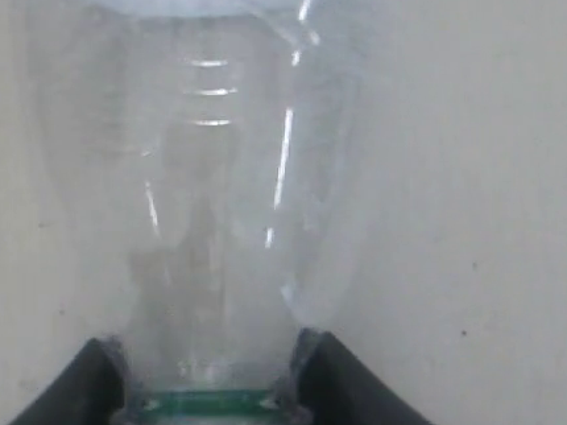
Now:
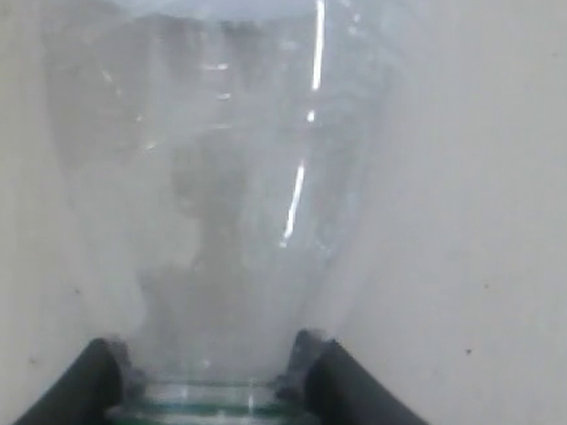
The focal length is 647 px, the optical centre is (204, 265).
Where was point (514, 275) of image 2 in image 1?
[503, 253]
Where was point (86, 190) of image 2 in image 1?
[60, 212]
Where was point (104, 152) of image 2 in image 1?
[74, 171]
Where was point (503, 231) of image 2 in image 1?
[486, 209]
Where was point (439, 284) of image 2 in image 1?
[426, 271]
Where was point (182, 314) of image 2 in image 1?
[167, 328]
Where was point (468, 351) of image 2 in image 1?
[463, 337]
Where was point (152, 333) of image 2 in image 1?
[138, 350]
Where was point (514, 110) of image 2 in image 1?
[487, 83]
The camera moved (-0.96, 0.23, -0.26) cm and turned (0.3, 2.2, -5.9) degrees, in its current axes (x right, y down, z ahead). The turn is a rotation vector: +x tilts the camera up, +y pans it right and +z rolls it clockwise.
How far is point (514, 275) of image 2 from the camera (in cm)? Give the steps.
Match in image 1: (503, 253)
Lens distortion: small
Without the rotation = (503, 253) rotated by (-0.3, -2.2, 5.9) degrees = (473, 286)
Shift in x = 473 - 514 = -41 px
Pixels from centre = 473 - 204 = 269 px
Depth = (focal length * move right - pixels from centre * move ahead) / shift = (647 * (-0.96) - 269 * (-0.26)) / (-41) = (-621.12 - (-69.94)) / (-41) = -551.18 / (-41) = 13.4 cm
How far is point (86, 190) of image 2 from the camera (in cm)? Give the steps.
Match in image 1: (60, 212)
Lens distortion: small
Without the rotation = (60, 212) rotated by (-0.3, -2.2, 5.9) degrees = (40, 199)
Shift in x = 40 - 86 = -46 px
Pixels from centre = 40 - 204 = -164 px
Depth = (focal length * move right - pixels from centre * move ahead) / shift = (647 * (-0.96) - (-164) * (-0.26)) / (-46) = (-621.12 - 42.64) / (-46) = -663.76 / (-46) = 14.4 cm
